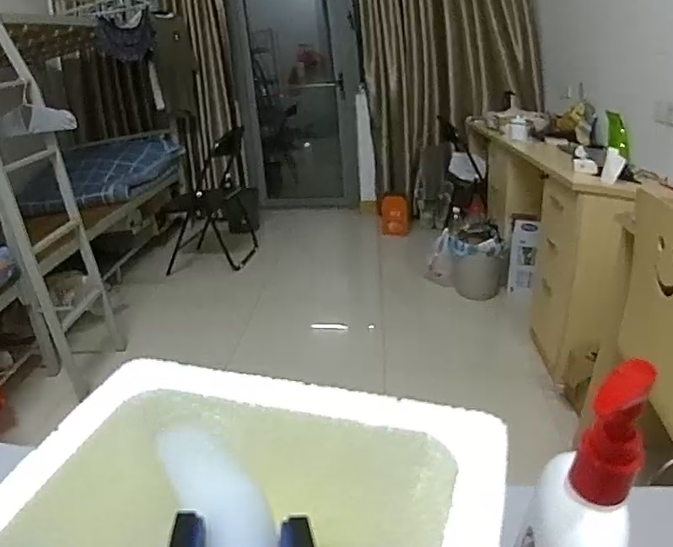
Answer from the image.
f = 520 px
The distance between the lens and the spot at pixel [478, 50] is 323 centimeters.
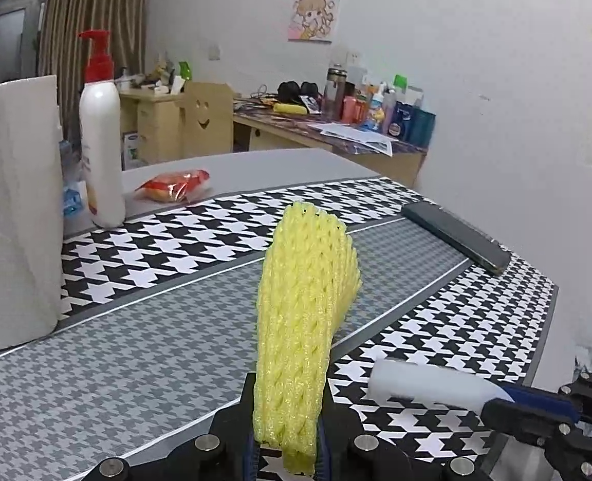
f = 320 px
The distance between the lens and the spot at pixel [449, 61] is 96 centimeters.
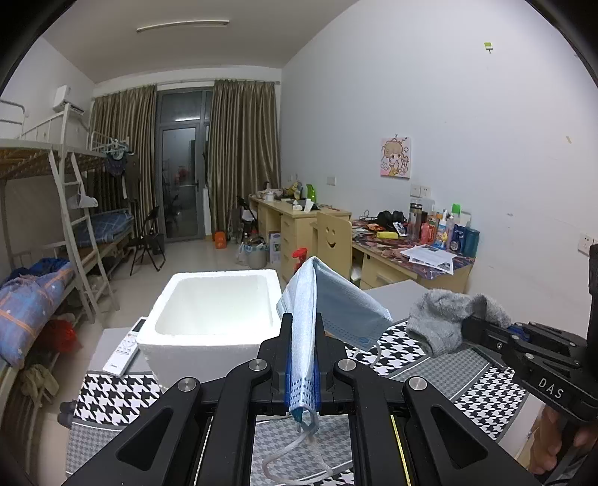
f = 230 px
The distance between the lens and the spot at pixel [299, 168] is 299 centimeters.
